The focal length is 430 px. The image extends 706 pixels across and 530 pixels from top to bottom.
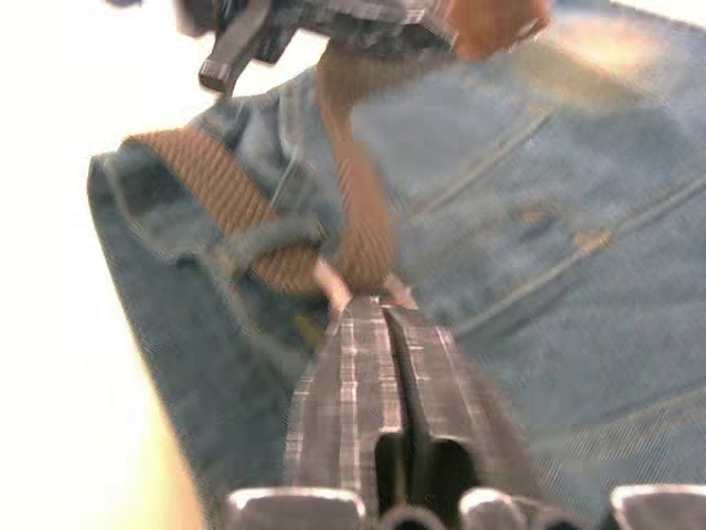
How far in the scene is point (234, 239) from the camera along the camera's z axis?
0.192 meters

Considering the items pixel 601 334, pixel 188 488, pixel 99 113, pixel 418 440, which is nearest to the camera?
pixel 418 440

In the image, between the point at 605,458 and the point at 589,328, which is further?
the point at 589,328

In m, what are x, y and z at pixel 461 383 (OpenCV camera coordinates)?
(0.017, 0.018, 0.067)

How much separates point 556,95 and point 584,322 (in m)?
0.174

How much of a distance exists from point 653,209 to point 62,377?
0.966 ft

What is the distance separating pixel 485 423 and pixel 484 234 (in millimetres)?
173

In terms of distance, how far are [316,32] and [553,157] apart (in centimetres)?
16.0

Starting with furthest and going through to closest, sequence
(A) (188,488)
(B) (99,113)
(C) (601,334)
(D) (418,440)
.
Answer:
(B) (99,113)
(C) (601,334)
(A) (188,488)
(D) (418,440)

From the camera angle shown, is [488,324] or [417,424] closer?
[417,424]

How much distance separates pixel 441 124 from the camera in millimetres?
280

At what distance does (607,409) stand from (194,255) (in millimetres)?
186

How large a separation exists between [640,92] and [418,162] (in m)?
0.180

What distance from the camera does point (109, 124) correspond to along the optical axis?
0.281 metres

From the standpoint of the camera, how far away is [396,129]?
0.275m

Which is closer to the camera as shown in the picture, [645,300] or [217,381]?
[217,381]

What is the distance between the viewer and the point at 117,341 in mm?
189

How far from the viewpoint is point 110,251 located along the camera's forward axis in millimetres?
198

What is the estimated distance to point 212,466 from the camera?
0.153 m

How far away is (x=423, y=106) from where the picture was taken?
291 millimetres

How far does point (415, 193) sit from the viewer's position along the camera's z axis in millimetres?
240

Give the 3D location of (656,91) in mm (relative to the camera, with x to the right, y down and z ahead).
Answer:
(214, -122, 302)

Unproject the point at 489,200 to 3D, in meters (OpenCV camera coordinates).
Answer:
(0.075, -0.035, 0.238)
